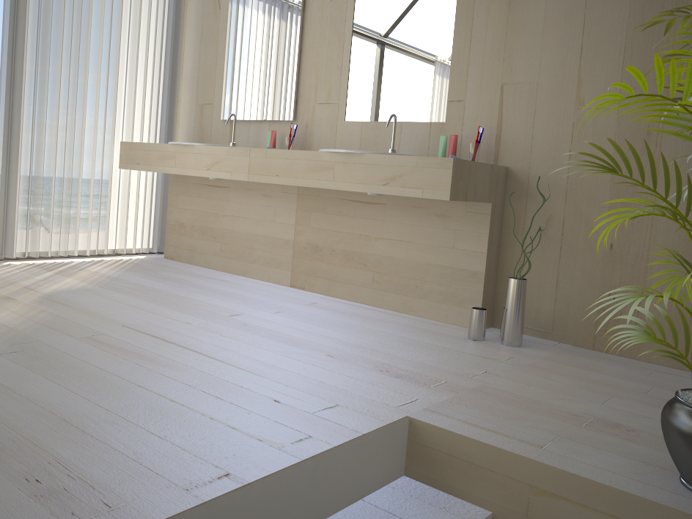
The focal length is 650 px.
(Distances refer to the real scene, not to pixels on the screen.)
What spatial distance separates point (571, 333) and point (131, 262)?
2.75 m

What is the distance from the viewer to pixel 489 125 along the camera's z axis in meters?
3.11

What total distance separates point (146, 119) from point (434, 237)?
7.48 ft

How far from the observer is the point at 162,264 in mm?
4213

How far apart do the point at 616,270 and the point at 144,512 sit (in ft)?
7.30

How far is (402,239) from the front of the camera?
3293 mm

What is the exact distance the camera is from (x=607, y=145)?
2.78 m

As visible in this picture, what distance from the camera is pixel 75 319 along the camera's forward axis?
2613mm

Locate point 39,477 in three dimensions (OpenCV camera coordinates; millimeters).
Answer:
(-615, 436, 1323)

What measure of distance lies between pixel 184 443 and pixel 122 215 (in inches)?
121

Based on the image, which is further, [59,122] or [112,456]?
[59,122]

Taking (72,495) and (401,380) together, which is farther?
(401,380)

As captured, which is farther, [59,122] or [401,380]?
[59,122]

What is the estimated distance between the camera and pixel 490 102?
3.11 metres

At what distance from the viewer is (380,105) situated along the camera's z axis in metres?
3.50

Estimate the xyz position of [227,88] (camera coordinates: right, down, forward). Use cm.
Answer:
(-78, -113, 421)

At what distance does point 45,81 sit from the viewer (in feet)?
12.3

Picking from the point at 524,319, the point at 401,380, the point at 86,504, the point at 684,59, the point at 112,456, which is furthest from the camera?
the point at 524,319

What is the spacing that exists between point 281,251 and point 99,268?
1099 mm

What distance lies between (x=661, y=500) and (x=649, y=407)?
0.71 meters

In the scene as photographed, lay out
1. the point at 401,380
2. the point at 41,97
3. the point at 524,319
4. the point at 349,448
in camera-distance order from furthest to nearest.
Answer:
the point at 41,97 → the point at 524,319 → the point at 401,380 → the point at 349,448

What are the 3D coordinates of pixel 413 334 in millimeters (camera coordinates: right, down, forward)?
(296, 327, 2864)

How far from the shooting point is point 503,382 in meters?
2.27
